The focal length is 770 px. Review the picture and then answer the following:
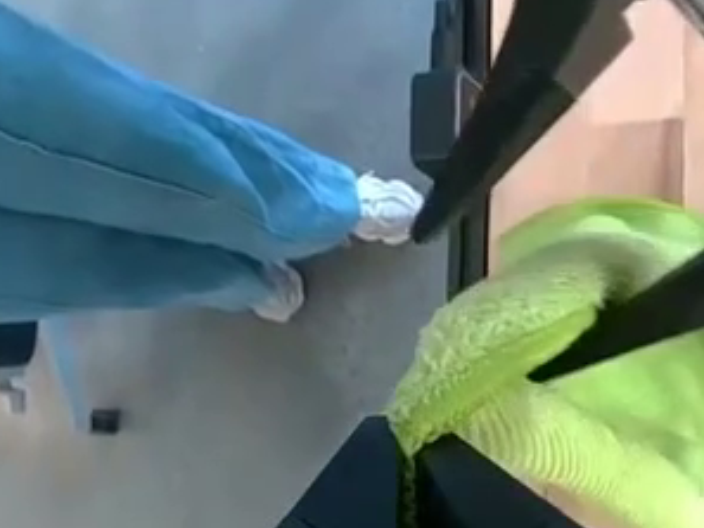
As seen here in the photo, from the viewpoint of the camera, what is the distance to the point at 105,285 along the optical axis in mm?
861

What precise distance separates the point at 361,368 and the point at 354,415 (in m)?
0.084

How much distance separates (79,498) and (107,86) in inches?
45.65

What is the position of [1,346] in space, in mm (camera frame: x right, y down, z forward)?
(-486, 115, 1051)

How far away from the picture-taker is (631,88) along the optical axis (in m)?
0.389

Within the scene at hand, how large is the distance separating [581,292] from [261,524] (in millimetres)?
1336

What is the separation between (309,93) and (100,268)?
719 mm

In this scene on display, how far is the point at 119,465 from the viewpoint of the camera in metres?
1.539

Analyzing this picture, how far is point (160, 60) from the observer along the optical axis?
161.8 centimetres

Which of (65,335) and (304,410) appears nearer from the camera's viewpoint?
(304,410)

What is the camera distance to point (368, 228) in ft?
4.244

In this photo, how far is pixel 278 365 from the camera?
1.418 m

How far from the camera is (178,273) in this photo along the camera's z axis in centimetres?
97.6

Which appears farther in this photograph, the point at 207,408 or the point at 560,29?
the point at 207,408

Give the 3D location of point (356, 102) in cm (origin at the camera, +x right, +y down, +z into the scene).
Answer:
(0.7, -28.6, 141.5)

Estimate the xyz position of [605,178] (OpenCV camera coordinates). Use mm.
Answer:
(125, -41, 389)

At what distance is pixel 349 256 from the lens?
138.7 cm

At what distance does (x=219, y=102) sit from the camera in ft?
5.051

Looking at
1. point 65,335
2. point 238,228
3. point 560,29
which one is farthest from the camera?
point 65,335

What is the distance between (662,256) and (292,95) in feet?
4.418

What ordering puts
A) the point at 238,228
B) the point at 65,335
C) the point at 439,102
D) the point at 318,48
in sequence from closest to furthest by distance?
1. the point at 439,102
2. the point at 238,228
3. the point at 318,48
4. the point at 65,335

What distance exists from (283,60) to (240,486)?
80.7 cm

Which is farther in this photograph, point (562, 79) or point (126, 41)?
point (126, 41)
